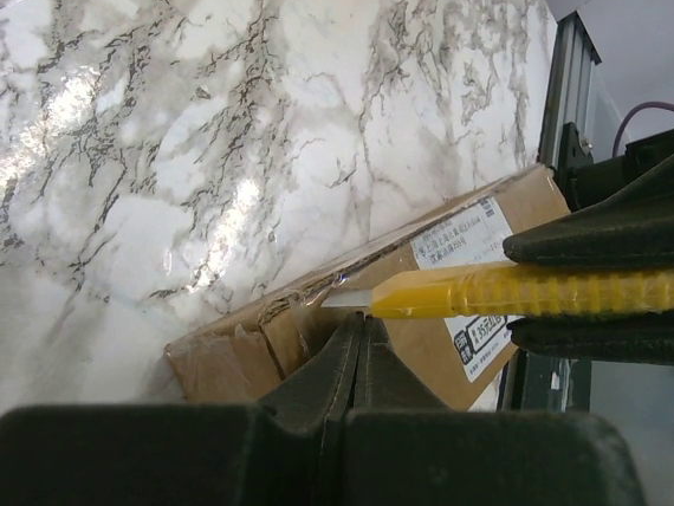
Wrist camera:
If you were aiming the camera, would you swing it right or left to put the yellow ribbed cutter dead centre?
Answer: right
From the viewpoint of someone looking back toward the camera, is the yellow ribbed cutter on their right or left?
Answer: left
